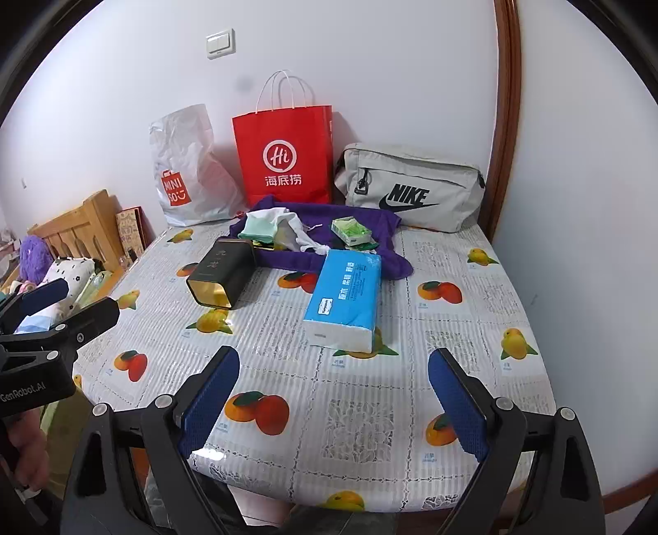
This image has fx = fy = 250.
estimated 3D distance, the spot at (369, 492) to the spot at (405, 110): 78.6cm
the spot at (267, 94) z distance from camera: 54.2cm
the spot at (483, 376) depth estimate: 28.7cm
